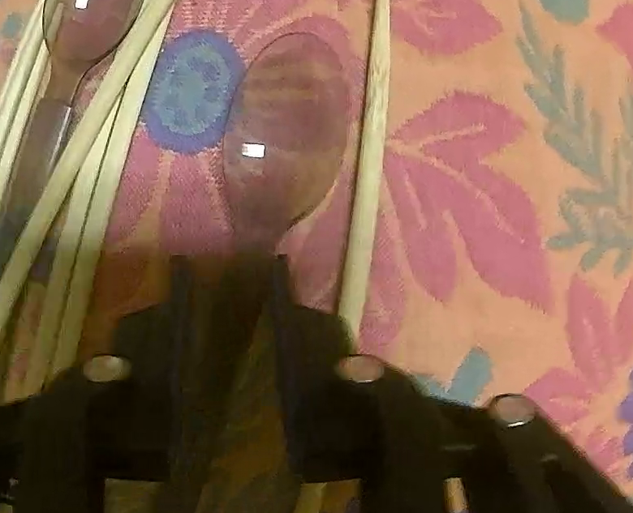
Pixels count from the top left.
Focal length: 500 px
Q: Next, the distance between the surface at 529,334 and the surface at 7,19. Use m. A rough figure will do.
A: 0.20m
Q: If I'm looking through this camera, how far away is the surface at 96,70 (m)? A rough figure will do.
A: 0.13m
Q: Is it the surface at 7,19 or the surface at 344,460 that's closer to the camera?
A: The surface at 344,460
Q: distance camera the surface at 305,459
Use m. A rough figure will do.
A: 0.07m
